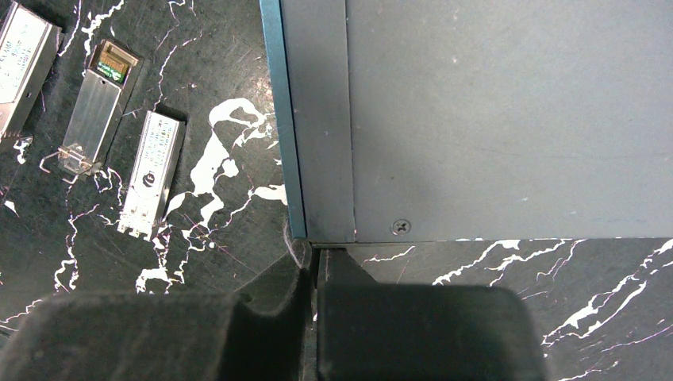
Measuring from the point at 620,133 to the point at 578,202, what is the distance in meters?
0.02

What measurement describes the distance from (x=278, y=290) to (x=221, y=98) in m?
0.09

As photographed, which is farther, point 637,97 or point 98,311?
point 637,97

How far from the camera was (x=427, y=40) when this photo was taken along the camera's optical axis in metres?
0.08

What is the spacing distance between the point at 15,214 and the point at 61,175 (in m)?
0.04

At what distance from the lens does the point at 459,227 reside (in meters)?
0.10

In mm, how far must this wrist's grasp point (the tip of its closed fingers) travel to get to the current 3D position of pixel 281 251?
30

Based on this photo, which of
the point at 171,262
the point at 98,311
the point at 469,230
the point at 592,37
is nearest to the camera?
the point at 98,311

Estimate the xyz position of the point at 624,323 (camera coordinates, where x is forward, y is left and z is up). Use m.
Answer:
(0.180, -0.152, -0.068)

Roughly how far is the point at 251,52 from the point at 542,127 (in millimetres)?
100

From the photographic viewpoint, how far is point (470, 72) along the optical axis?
86mm

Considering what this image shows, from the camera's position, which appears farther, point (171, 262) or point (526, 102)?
point (171, 262)

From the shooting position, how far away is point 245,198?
15.6 centimetres

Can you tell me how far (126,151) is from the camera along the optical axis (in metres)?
0.15

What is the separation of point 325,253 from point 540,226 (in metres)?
0.07

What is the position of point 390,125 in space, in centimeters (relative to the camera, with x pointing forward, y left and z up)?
(9.3, -1.5, 1.8)

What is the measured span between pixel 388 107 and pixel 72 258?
184 mm

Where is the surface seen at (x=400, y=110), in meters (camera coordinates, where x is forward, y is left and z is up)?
(0.091, -0.017, 0.022)

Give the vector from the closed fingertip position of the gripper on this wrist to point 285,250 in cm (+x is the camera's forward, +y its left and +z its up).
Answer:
(2.0, 1.8, -1.0)

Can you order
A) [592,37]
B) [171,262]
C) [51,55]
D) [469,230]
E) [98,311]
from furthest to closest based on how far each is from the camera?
[171,262]
[51,55]
[469,230]
[592,37]
[98,311]

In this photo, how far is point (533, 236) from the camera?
0.344ft

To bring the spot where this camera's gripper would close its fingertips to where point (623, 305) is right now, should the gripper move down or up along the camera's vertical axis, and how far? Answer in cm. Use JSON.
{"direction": "down", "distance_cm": 3.9}

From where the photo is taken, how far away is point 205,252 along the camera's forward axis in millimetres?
172

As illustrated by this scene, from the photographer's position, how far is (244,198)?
0.16 meters

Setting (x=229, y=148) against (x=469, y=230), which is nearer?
(x=469, y=230)

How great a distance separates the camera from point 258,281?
8.8 cm

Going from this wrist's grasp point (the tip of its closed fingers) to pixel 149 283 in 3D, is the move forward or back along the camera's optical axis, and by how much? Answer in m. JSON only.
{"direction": "forward", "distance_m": 0.035}
